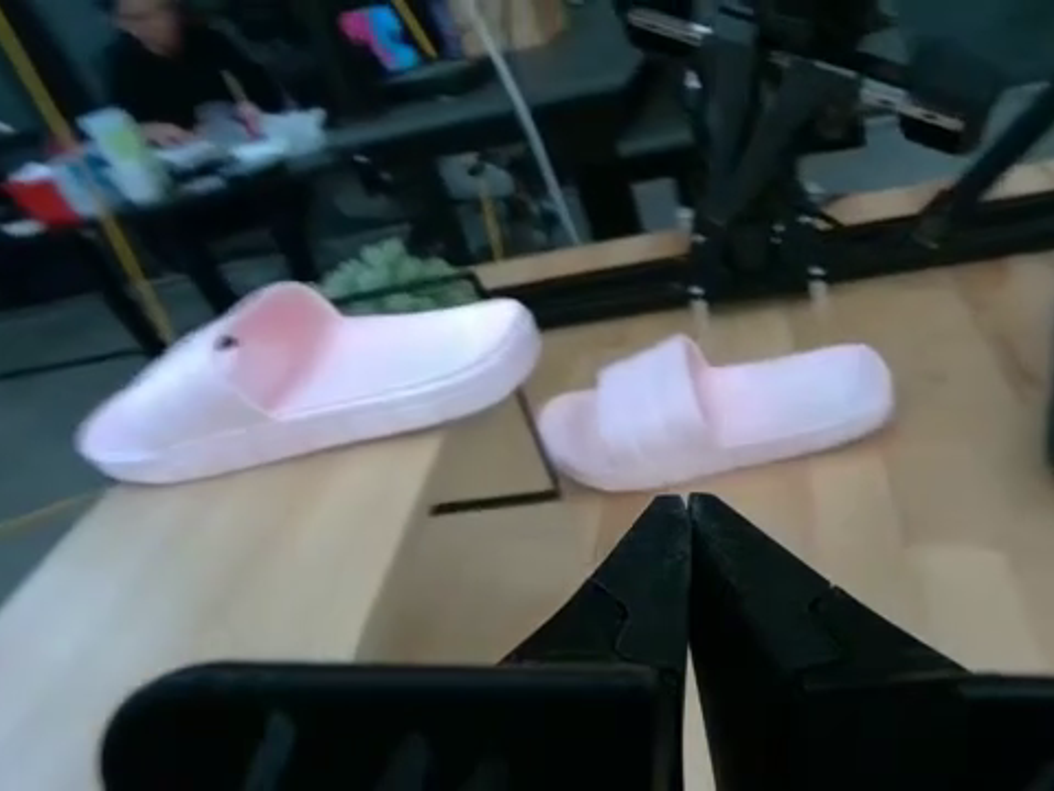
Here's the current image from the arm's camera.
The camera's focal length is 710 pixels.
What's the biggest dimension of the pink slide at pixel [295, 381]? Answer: around 0.242 meters
